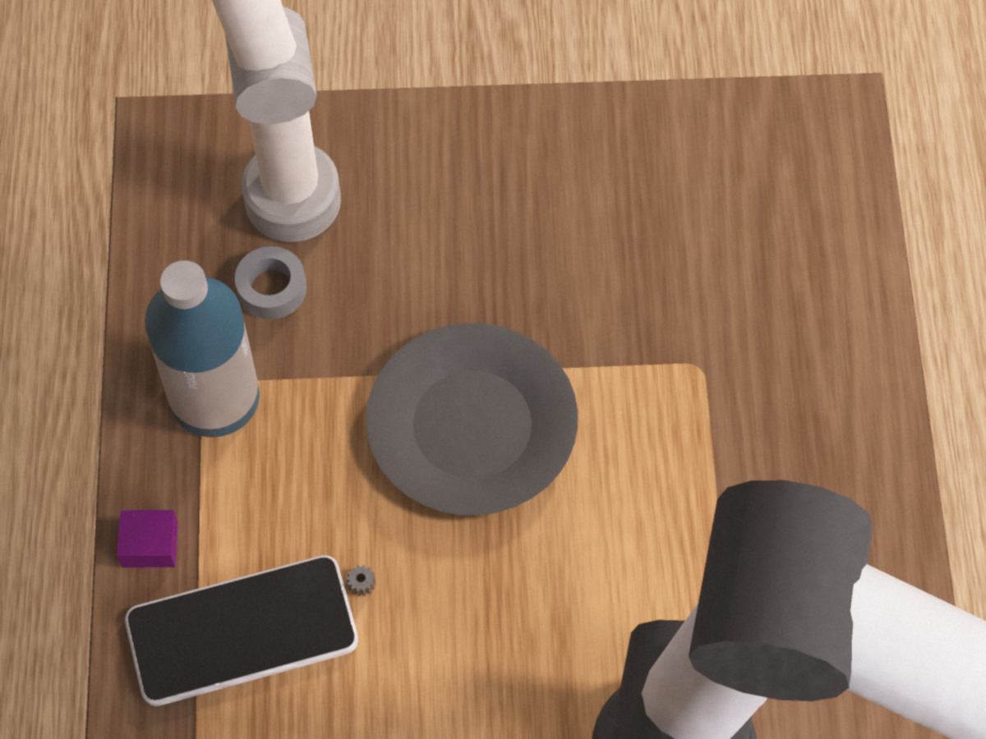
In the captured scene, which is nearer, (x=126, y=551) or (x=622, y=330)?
(x=126, y=551)

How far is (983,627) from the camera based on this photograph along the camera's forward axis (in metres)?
1.184

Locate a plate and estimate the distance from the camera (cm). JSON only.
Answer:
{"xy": [472, 419], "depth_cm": 161.8}

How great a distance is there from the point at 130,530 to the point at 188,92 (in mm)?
1131

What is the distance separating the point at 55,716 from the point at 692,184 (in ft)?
3.142

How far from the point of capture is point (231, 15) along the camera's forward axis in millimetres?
1445

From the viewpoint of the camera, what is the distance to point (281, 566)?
5.129 ft

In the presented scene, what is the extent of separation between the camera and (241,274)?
165.7cm

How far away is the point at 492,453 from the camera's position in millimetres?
1605

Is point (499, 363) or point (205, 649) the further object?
point (499, 363)

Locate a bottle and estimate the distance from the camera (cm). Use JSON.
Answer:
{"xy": [202, 351], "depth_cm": 150.0}

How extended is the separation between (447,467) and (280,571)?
144 mm

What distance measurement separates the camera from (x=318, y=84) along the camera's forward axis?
260.0 centimetres

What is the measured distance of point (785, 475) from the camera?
1603 millimetres

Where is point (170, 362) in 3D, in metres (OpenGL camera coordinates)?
(-0.223, 0.005, -1.513)

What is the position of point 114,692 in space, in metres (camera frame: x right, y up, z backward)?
(-0.264, -0.226, -1.532)

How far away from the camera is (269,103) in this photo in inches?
60.02

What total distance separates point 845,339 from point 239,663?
1.681ft
